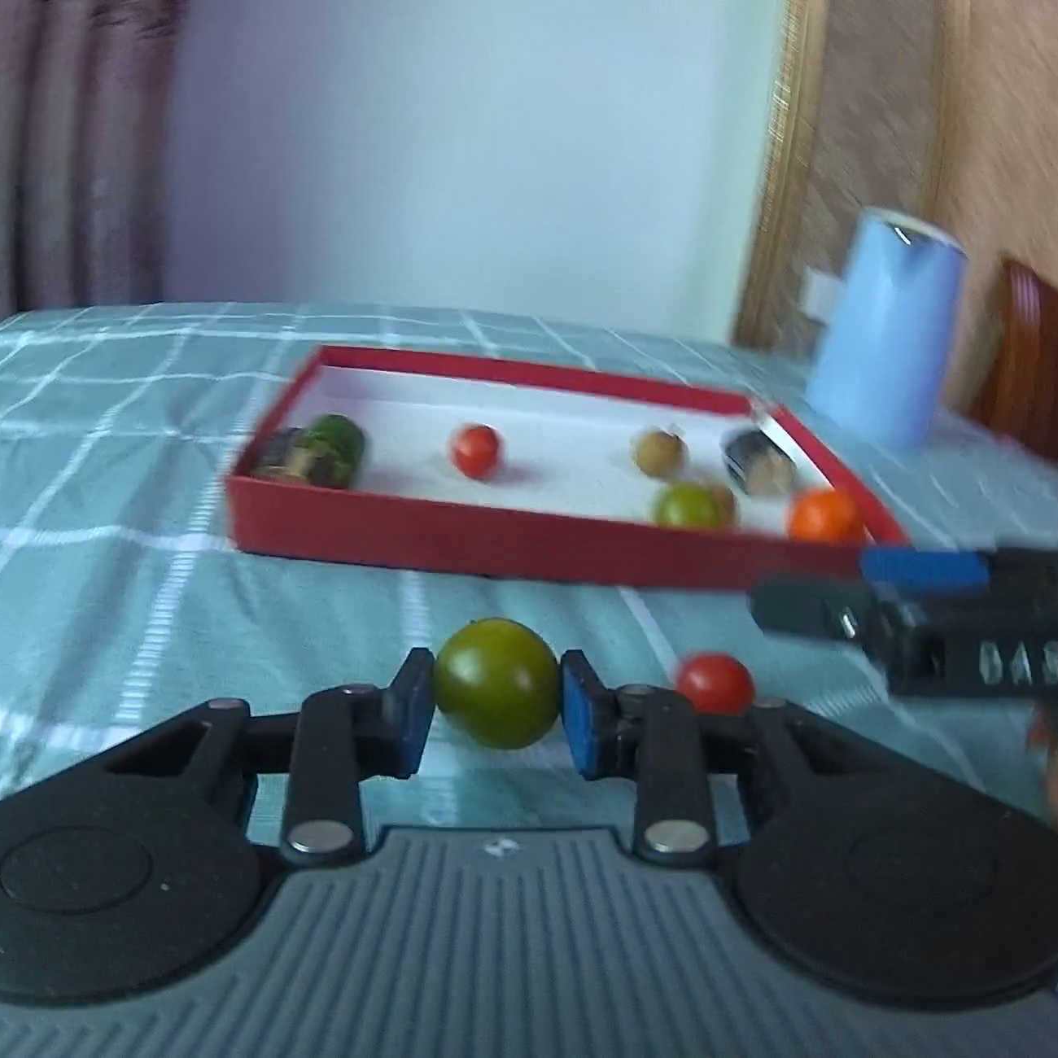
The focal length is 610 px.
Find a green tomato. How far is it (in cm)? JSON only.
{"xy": [496, 674], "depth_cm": 13.5}
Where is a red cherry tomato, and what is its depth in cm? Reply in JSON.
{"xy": [713, 681], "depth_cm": 17.5}
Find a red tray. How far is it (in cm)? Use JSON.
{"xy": [555, 490], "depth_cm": 30.8}
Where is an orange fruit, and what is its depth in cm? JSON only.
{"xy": [826, 516], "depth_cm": 25.6}
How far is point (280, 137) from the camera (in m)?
0.989
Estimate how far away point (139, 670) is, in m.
0.163
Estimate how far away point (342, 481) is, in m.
0.258
